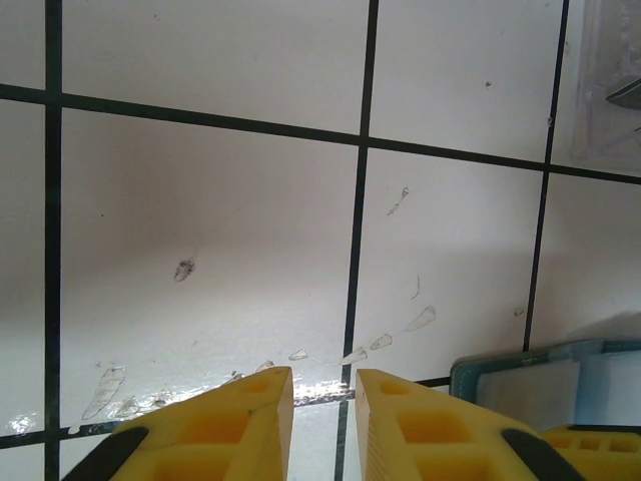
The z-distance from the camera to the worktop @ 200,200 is 129 millimeters.
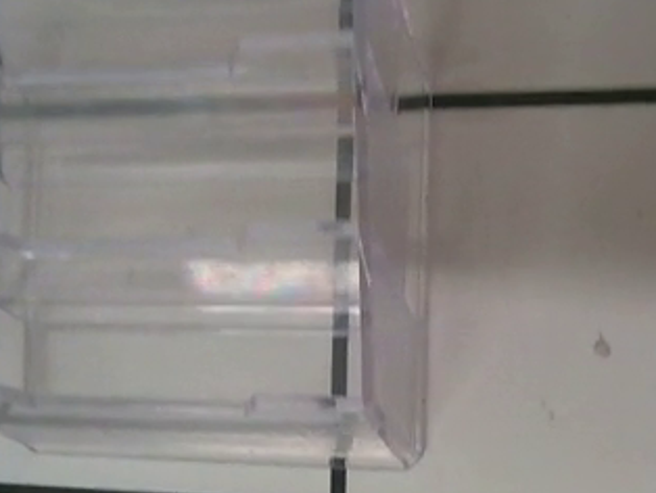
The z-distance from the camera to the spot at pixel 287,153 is 211 millimeters.
